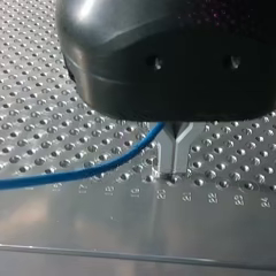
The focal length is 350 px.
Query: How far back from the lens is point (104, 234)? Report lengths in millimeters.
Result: around 238 millimeters
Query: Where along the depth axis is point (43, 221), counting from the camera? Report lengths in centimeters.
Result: around 24.4 centimeters
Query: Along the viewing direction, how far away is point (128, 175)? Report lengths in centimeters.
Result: around 28.0 centimeters
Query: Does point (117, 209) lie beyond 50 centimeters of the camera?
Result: no
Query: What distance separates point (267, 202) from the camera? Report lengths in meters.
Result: around 0.265 meters
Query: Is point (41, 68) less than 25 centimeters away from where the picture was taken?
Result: no
